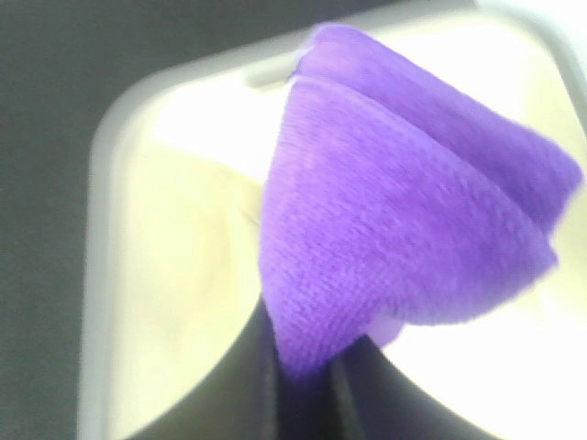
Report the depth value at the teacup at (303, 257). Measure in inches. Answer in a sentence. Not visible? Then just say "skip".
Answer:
skip
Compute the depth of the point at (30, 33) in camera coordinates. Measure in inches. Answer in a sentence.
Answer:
The depth of the point at (30, 33) is 24.0in.
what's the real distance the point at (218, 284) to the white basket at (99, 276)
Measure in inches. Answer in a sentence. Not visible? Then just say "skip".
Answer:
The point at (218, 284) and the white basket at (99, 276) sit about 5.3in from each other.
